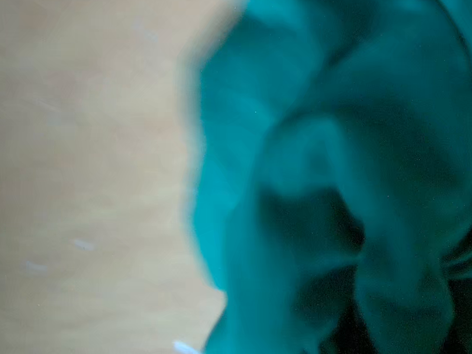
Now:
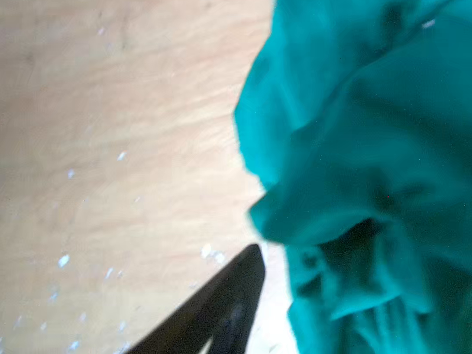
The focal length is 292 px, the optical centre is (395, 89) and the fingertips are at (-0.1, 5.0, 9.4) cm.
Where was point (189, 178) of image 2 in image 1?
[155, 266]
